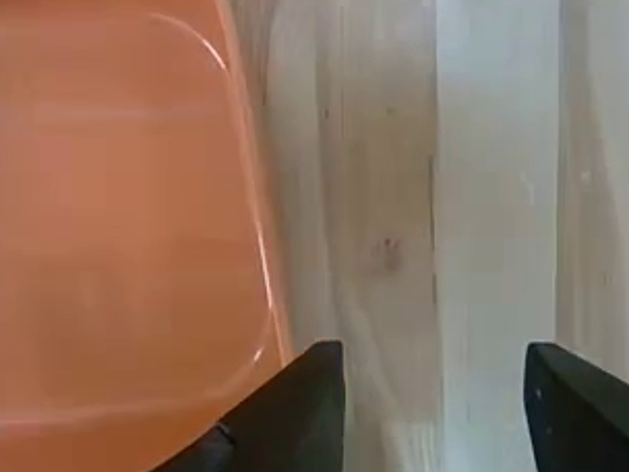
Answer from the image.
> I'd like the distance from the camera to the spot at column 162, row 429. In metres, please.
0.261 m
> what depth is the spot at column 145, row 404 at
In metres, please.
0.261 m
> What depth does the camera see the spot at column 71, row 224 at (metres)?
0.254 m
> i need the depth for the spot at column 185, row 381
In metres, please.
0.259 m
> What distance is the spot at column 270, row 67 from the camera at (metres)?
0.241 m
> So how far is the spot at column 162, row 429 from the spot at column 385, row 373 (metres)?
0.088 m
> the depth at the spot at column 385, row 373 (metres)?
0.259 m
> Quick one: depth of the spot at column 392, row 433 (metres)?
0.264 m
